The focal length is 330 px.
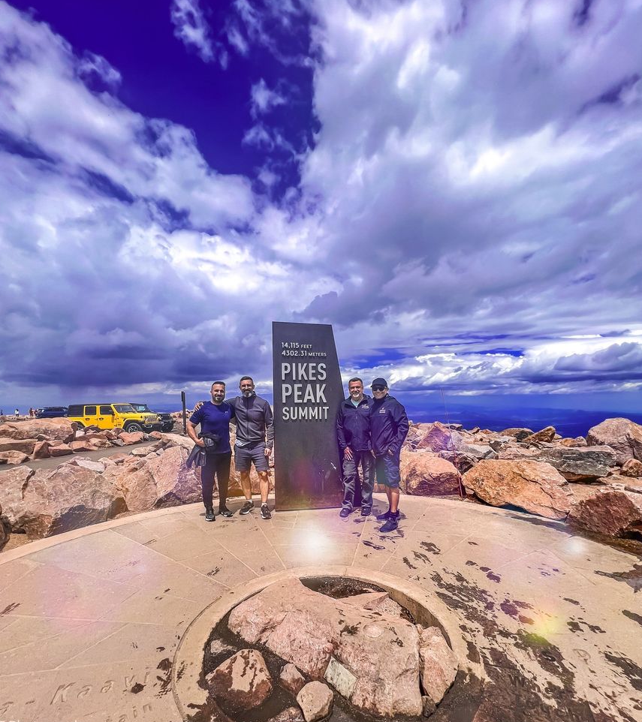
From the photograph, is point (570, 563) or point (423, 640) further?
point (570, 563)

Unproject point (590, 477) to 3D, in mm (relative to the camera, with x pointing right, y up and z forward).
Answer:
(5364, -2363, 6564)

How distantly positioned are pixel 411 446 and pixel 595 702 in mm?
9911

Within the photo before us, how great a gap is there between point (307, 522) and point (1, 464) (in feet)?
45.1

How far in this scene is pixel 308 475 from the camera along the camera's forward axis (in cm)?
546

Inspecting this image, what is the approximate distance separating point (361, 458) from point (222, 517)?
2.28m

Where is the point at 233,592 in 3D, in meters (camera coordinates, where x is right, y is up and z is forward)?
(-0.81, -2.17, 3.06)

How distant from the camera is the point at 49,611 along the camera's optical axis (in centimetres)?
282

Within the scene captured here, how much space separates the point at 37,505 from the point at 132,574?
8.82 ft

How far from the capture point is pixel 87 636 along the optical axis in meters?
2.53

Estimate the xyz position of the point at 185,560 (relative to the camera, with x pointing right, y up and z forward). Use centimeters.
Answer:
(-152, -225, 369)

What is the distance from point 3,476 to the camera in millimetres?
5429

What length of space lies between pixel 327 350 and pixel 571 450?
701cm

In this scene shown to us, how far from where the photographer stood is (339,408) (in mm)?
5404

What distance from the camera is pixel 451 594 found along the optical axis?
305 centimetres

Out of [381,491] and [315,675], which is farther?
[381,491]

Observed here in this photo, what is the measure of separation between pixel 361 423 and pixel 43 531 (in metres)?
4.83

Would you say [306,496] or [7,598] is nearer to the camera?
[7,598]

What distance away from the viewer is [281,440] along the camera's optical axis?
5.42 m

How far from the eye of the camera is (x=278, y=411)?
5.46 meters

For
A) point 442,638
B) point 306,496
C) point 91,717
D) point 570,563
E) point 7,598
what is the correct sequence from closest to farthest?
point 91,717 → point 442,638 → point 7,598 → point 570,563 → point 306,496

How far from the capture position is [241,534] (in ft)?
14.3

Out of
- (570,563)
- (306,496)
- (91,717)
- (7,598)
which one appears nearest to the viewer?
(91,717)
